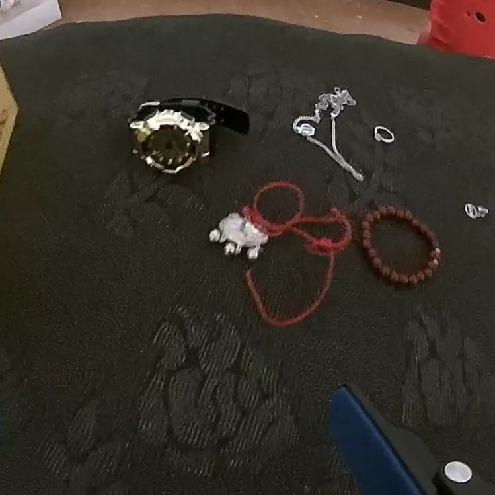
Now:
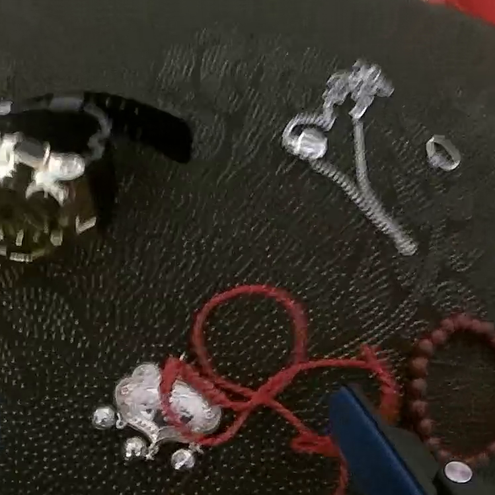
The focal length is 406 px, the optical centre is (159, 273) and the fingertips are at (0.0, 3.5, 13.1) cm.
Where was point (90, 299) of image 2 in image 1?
[204, 190]
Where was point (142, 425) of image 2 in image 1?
[233, 238]
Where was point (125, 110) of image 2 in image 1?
[216, 108]
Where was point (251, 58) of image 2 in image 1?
[277, 83]
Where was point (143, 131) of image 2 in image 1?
[225, 120]
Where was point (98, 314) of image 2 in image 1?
[208, 196]
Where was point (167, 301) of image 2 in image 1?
[241, 190]
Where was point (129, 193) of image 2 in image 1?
[219, 147]
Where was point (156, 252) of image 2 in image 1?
[234, 170]
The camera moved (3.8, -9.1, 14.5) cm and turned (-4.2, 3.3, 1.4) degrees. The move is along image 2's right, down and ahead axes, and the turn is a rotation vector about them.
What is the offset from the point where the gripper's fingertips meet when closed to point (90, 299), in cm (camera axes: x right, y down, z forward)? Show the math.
In image 1: (204, 190)
Lens distortion: small
With the camera's turn undone = (204, 190) rotated by (4.2, -3.3, -1.4) degrees = (179, 158)
Shift in y = 158 - 299 = -141 px
Pixels from centre = 158 - 273 = -115 px
Depth = (focal length * move down - pixels from centre * move ahead) / shift = (406 * (-9.1) - (-115) * 14.5) / (-141) = (-3694.6 - (-1667.5)) / (-141) = -2027.1 / (-141) = 14.4 cm
Right of the camera = (x - centre x) * depth / focal length = (90 - 159) * 14.4 / 406 = -2.4 cm
Down from the camera = (y - centre y) * depth / focal length = (299 - 273) * 14.4 / 406 = 0.9 cm
From the fingertips = (right, down, depth) - fingertips = (-2.4, 0.9, 14.4) - (0.0, 3.5, 13.1) = (-2.4, -2.6, 1.3) cm
Between the fingers? no
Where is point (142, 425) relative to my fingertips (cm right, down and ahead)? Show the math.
In image 1: (233, 238)
Lens distortion: small
With the camera's turn undone = (233, 238) rotated by (4.2, -3.3, -1.4) degrees = (208, 207)
Shift in y = 207 - 425 = -218 px
Pixels from centre = 207 - 273 = -66 px
Depth = (focal length * move down - pixels from centre * move ahead) / shift = (406 * (-9.1) - (-66) * 14.5) / (-218) = (-3694.6 - (-957)) / (-218) = -2737.6 / (-218) = 12.6 cm
Right of the camera: about -0.5 cm
Down from the camera: about 4.9 cm
From the fingertips = (right, down, depth) - fingertips = (-0.5, 4.9, 12.6) - (0.0, 3.5, 13.1) = (-0.5, 1.4, -0.5) cm
Between the fingers? maybe
